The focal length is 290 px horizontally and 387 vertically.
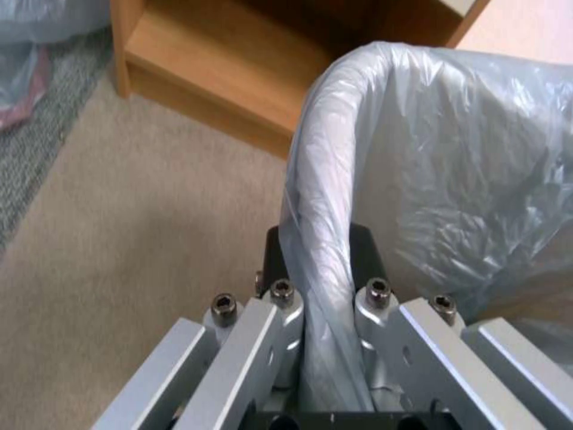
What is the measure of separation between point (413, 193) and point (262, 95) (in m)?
0.329

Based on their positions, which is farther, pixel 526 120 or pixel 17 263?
pixel 17 263

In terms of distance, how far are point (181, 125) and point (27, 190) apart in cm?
19.9

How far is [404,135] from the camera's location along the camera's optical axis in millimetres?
143

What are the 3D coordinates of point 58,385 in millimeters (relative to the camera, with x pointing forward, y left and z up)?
(279, 221, -124)

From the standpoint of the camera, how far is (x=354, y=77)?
11.1 cm

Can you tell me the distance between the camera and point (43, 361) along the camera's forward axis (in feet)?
0.926

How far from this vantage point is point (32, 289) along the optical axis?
0.304m

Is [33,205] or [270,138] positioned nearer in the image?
[33,205]

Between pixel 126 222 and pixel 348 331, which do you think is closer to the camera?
pixel 348 331

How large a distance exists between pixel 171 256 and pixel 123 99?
7.95 inches

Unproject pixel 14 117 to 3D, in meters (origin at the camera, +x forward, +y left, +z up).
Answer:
(0.345, 0.325, 0.087)

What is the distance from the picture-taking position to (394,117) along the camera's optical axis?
0.136 m

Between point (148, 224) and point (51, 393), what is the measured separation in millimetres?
165

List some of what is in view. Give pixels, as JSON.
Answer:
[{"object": "film", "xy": [322, 238]}]

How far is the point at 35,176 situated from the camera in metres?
0.350

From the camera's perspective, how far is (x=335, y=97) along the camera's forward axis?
0.348 ft

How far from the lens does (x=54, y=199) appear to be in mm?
349
